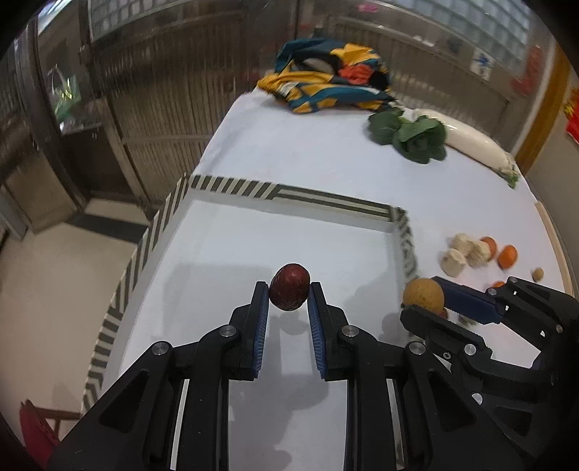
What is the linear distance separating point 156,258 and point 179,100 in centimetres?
66.3

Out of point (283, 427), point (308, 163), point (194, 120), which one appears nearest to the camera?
point (283, 427)

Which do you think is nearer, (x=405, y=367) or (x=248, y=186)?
(x=405, y=367)

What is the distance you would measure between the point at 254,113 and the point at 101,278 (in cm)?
122.8

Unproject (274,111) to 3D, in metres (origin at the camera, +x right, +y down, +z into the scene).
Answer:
(-0.023, -0.239, 0.376)

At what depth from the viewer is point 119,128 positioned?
66.5 cm

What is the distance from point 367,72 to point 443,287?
0.486 metres

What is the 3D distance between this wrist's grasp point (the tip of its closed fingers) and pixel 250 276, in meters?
0.060

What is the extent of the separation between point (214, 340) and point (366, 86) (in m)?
0.496

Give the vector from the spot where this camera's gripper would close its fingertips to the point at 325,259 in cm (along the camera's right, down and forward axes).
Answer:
(3.5, -1.5, 6.5)

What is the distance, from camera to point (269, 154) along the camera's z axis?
288 millimetres

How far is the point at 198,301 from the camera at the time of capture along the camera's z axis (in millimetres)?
166

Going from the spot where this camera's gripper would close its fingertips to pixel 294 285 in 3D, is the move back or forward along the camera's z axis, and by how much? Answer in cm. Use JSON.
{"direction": "back", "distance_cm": 2.1}

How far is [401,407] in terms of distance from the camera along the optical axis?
0.049 m

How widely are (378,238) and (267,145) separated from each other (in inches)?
7.86

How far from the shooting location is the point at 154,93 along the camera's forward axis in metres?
0.549

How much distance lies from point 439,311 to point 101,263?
4.841ft

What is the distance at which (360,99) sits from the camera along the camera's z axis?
1.223ft

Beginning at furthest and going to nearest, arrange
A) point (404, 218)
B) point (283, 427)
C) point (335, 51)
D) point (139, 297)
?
point (335, 51), point (404, 218), point (139, 297), point (283, 427)

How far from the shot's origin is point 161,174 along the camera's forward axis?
87.7cm

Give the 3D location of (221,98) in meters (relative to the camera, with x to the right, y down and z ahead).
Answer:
(-0.202, -0.428, 0.576)

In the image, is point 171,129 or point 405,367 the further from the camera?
point 171,129

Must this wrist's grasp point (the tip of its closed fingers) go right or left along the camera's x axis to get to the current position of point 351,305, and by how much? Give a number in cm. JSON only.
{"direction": "right", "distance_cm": 5.3}

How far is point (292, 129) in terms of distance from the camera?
0.334 m

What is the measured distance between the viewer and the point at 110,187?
113.7 cm

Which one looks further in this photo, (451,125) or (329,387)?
(451,125)

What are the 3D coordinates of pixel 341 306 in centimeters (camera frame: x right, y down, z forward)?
(4.4, 5.6, 17.1)
